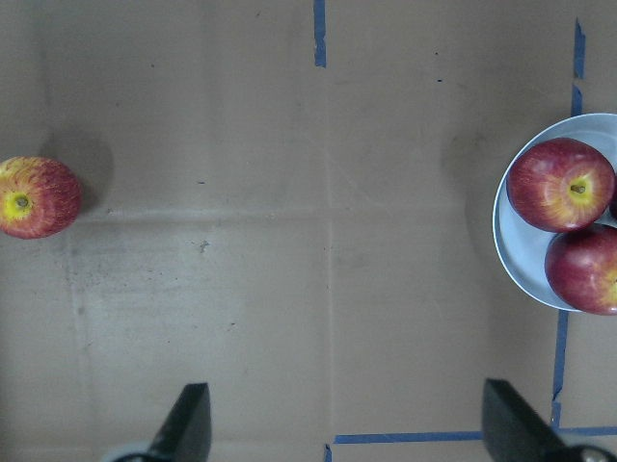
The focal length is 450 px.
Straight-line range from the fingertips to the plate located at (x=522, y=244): 13 inches.
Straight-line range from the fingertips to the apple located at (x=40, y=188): 13 inches.
